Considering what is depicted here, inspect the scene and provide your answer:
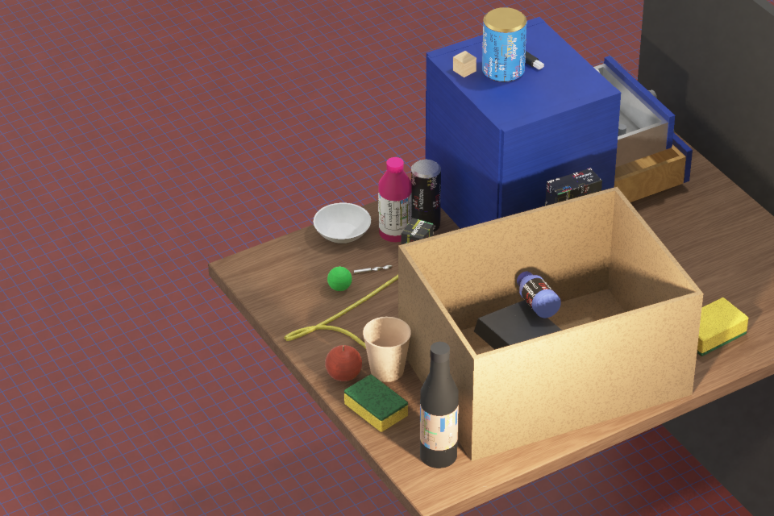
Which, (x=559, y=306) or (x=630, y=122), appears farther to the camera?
(x=630, y=122)

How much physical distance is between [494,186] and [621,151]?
26.9cm

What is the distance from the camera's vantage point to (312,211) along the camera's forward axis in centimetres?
534.8

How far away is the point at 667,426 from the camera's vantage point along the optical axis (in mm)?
4776

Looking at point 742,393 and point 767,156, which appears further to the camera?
point 742,393

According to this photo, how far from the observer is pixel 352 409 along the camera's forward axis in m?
3.773

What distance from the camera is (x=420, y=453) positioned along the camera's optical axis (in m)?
3.684

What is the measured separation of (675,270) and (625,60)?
2162mm

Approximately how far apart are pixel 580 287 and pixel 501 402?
0.418m

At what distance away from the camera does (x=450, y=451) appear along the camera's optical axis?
3658 millimetres

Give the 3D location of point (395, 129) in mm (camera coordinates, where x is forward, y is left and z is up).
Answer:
(5593, -21, 312)

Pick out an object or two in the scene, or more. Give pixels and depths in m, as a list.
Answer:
- sponge (376, 402): 3.745 m
- cube (464, 64): 3.966 m

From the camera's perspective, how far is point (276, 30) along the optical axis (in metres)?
5.924

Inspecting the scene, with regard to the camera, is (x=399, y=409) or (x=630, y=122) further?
(x=630, y=122)

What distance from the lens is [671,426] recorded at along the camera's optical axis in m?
4.764

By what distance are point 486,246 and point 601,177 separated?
0.329 meters

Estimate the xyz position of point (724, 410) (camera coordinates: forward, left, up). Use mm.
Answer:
(4552, -667, -302)

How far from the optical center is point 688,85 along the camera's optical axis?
13.992 feet
